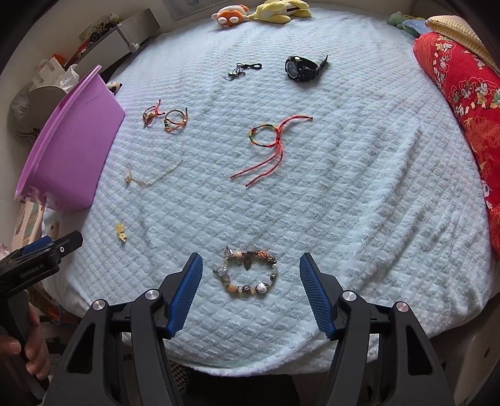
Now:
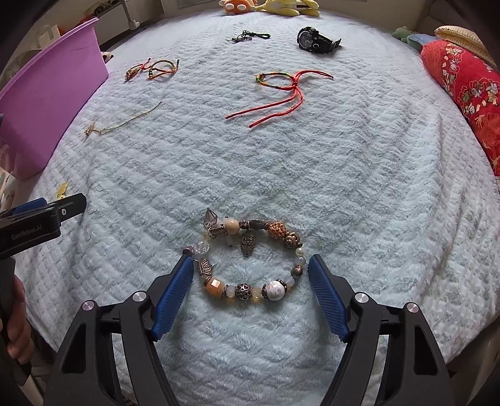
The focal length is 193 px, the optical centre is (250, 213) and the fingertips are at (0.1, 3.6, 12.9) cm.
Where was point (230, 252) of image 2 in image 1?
[238, 267]
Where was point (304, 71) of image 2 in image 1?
[287, 119]
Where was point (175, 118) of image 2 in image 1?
[196, 177]
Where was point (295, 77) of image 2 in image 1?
[279, 129]
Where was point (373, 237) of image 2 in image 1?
[322, 256]
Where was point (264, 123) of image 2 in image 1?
[255, 182]
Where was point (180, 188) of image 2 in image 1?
[208, 232]
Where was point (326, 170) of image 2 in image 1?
[294, 214]
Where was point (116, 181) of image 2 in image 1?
[165, 225]
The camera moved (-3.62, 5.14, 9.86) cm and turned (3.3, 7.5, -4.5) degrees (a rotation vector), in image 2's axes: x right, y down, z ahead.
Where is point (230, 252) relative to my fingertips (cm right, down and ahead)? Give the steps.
In image 1: (238, 267)
Lens distortion: too large to triangulate
Depth by eye ≈ 12.0 cm
Right of the camera = (x − centre x) × depth ÷ focal length = (230 − 250) × 12.0 ÷ 193 = -1.2 cm
Down from the camera = (y − centre y) × depth ÷ focal length = (252 − 213) × 12.0 ÷ 193 = 2.4 cm
Offset = (right, down, depth) − fingertips = (-1.2, 2.4, 12.0) − (0.1, 3.6, 12.9) = (-1.3, -1.2, -0.9) cm
Would the fingertips close on that exact spot? maybe
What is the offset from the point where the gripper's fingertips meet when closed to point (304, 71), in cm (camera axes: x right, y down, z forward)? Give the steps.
In image 1: (287, 119)
Lens distortion: too large to triangulate
Depth by eye ≈ 18.3 cm
Right of the camera ≈ 6.7 cm
Down from the camera ≈ -17.5 cm
Offset = (right, down, depth) − fingertips = (6.7, -17.5, 18.3) − (0.1, 3.6, 12.9) = (6.6, -21.1, 5.4) cm
Would the fingertips close on that exact spot? no
